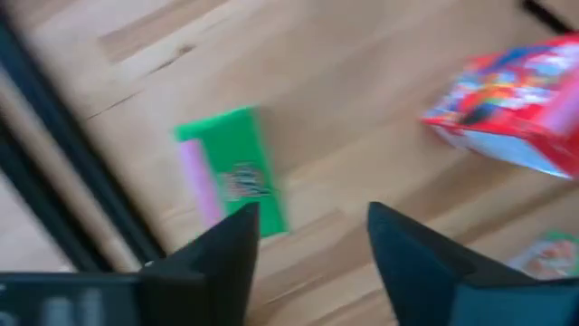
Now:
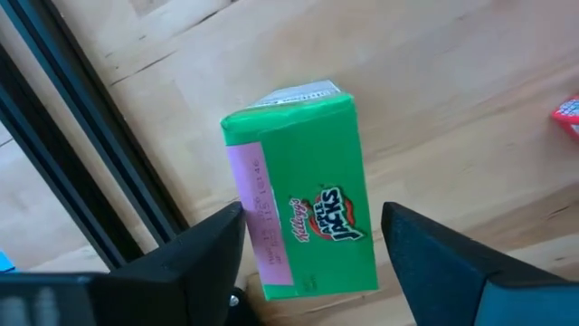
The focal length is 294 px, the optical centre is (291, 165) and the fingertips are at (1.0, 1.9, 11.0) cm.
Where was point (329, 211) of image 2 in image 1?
[245, 177]
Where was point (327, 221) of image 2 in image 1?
[245, 184]
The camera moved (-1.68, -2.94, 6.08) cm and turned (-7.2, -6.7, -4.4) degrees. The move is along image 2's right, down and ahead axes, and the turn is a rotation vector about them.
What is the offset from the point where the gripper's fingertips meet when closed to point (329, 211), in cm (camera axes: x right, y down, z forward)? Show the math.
In image 1: (245, 177)
Lens distortion: small
Without the rotation = (245, 177) rotated by (7.2, 6.7, 4.4) degrees = (280, 138)
Shift in y = 138 - 211 = -73 px
Pixels from centre = 138 - 165 = -27 px
Depth = (focal length * move down - pixels from centre * move ahead) / shift = (294 * (-2.94) - (-27) * 6.08) / (-73) = (-864.36 - (-164.16)) / (-73) = -700.2 / (-73) = 9.6 cm
Right of the camera = (x - centre x) * depth / focal length = (329 - 291) * 9.6 / 294 = 1.2 cm
Down from the camera = (y - centre y) * depth / focal length = (211 - 165) * 9.6 / 294 = 1.5 cm
From the fingertips = (right, down, depth) - fingertips = (1.2, 1.5, 9.6) - (1.0, 1.9, 11.0) = (0.2, -0.4, -1.4) cm
Would the fingertips close on that exact spot? yes
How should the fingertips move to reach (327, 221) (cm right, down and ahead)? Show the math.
In image 1: (245, 184)
Lens distortion: small
Without the rotation = (245, 184) rotated by (7.2, 6.7, 4.4) degrees = (280, 145)
Shift in y = 145 - 221 = -76 px
Pixels from centre = 145 - 165 = -20 px
Depth = (focal length * move down - pixels from centre * move ahead) / shift = (294 * (-2.94) - (-20) * 6.08) / (-76) = (-864.36 - (-121.6)) / (-76) = -742.76 / (-76) = 9.8 cm
Right of the camera = (x - centre x) * depth / focal length = (327 - 291) * 9.8 / 294 = 1.2 cm
Down from the camera = (y - centre y) * depth / focal length = (221 - 165) * 9.8 / 294 = 1.9 cm
From the fingertips = (right, down, depth) - fingertips = (1.2, 1.9, 9.8) - (1.0, 1.9, 11.0) = (0.2, 0.0, -1.2) cm
Would the fingertips close on that exact spot? yes
